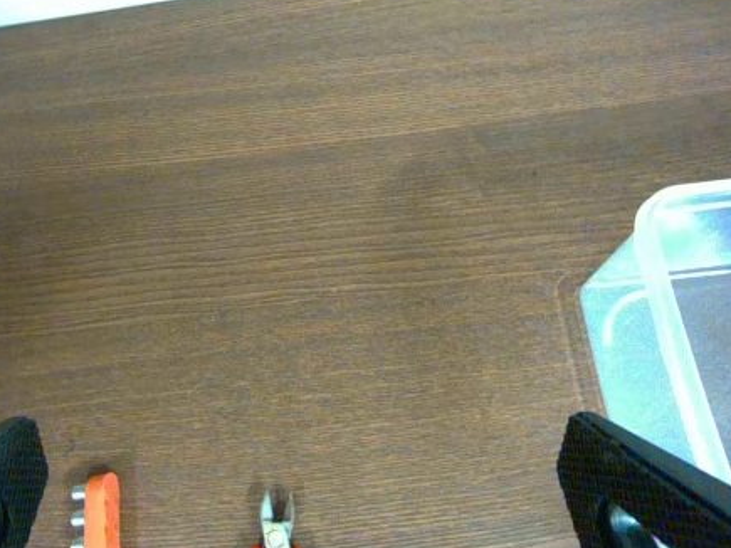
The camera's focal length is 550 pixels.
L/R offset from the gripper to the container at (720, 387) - 22 cm to the right
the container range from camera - 28 cm
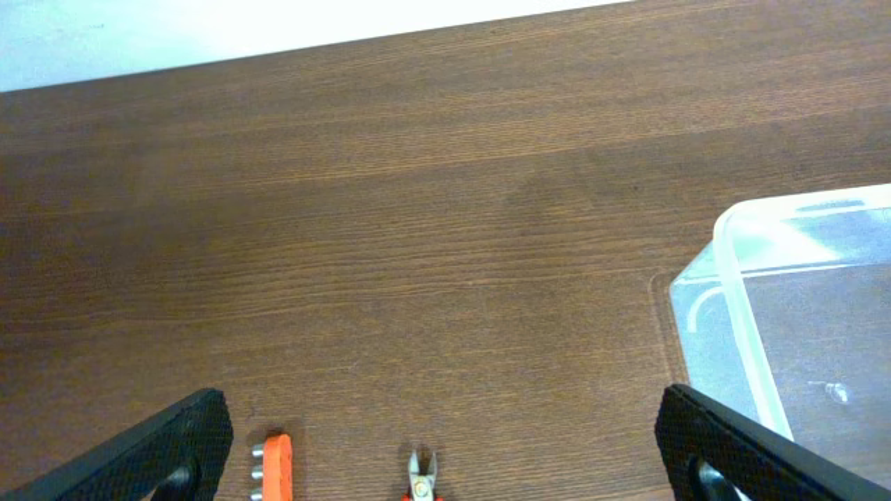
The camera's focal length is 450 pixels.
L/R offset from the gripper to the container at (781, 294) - 22 cm to the right
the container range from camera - 30 cm
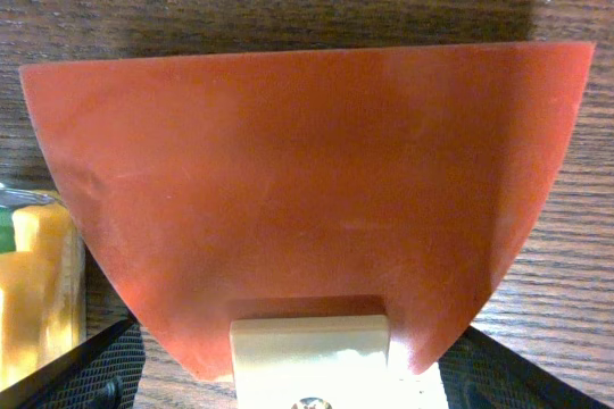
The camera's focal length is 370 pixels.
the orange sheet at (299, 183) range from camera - 7 cm
